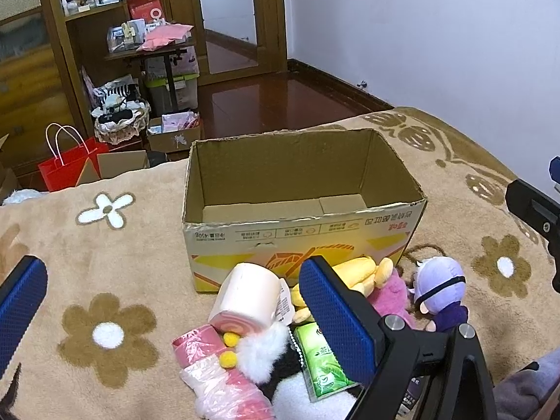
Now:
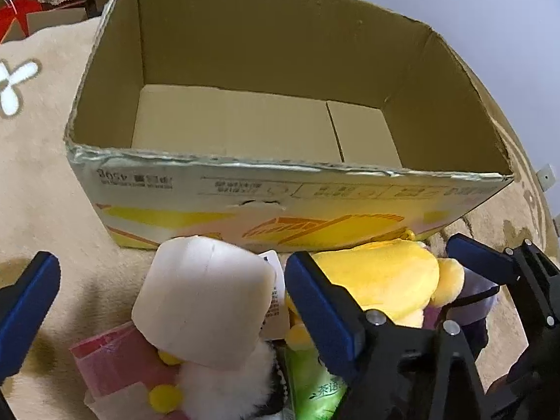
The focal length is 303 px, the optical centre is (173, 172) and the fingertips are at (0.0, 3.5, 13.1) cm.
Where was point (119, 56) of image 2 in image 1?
[193, 192]
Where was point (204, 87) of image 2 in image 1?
[240, 203]
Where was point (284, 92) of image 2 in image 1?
[288, 199]
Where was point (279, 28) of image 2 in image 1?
[276, 163]
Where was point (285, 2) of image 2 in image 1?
[277, 145]
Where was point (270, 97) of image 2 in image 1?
[280, 202]
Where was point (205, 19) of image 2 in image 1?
[234, 165]
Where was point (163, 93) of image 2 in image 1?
[216, 209]
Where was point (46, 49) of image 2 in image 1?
[135, 186]
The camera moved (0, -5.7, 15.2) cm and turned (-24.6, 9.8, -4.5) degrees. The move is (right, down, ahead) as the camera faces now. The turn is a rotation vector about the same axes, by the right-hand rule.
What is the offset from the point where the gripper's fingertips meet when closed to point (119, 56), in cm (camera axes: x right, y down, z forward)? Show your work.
Same point in image 1: (193, 192)
Lens distortion: too large to triangulate
Depth by eye ≈ 15.5 cm
Right of the camera ≈ -3.0 cm
Down from the camera ≈ -6.3 cm
Offset = (right, down, depth) - fingertips = (-3.0, -6.3, 15.5) - (0.0, 3.5, 13.1) = (-3.0, -9.8, 2.4) cm
Between the fingers? no
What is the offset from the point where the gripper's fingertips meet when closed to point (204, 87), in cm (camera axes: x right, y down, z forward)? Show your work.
Same point in image 1: (240, 203)
Lens distortion: too large to triangulate
Depth by eye ≈ 24.6 cm
Right of the camera ≈ 2.5 cm
Down from the camera ≈ -7.1 cm
Offset = (right, down, depth) - fingertips = (2.5, -7.1, 24.6) - (0.0, 3.5, 13.1) = (2.5, -10.6, 11.5) cm
Between the fingers? no
